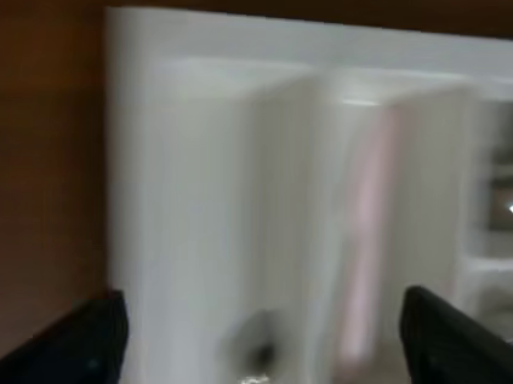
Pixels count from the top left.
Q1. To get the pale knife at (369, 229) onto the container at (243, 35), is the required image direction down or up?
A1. up

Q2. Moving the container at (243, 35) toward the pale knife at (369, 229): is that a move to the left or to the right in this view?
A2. right

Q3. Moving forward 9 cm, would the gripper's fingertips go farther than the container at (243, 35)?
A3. no

